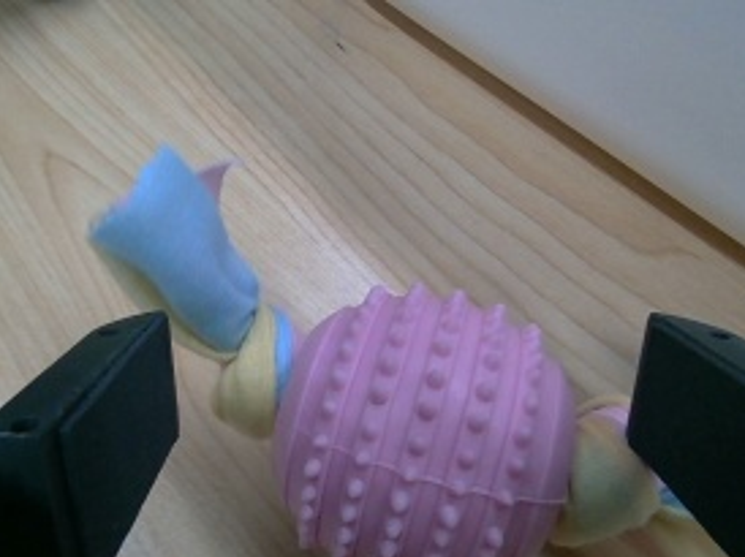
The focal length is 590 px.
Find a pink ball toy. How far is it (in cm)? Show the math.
Pixel: (425, 422)
Edge pixels: (279, 419), (570, 461)
Apparent size = sqrt((570 - 279)^2 + (461 - 419)^2) = 294 px
True size ≈ 4.8 cm
Depth = focal length * true size / apparent size = 590 * 4.8 / 294 = 9.6 cm
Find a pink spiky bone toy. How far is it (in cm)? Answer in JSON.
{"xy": [447, 468], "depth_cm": 9.8}
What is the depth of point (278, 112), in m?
0.20
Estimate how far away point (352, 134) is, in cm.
19.4
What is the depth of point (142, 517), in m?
0.13
